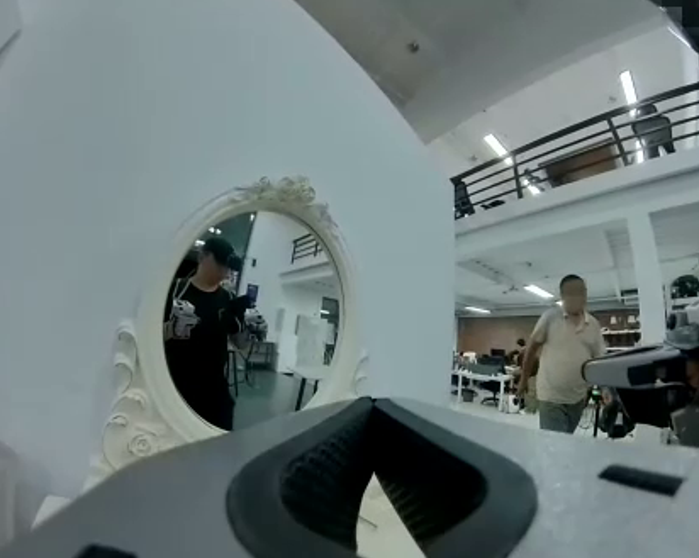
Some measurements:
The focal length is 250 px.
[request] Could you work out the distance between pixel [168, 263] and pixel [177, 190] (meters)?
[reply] It comes to 0.16 m.
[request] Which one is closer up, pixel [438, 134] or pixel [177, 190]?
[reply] It's pixel [177, 190].
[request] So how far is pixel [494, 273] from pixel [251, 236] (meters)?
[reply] Somewhere around 4.32 m.
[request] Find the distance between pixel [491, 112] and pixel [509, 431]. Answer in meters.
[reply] They're about 5.20 m apart.
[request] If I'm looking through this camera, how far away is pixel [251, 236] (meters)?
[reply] The depth is 0.60 m.
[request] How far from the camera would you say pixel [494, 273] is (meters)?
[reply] Somewhere near 3.97 m.
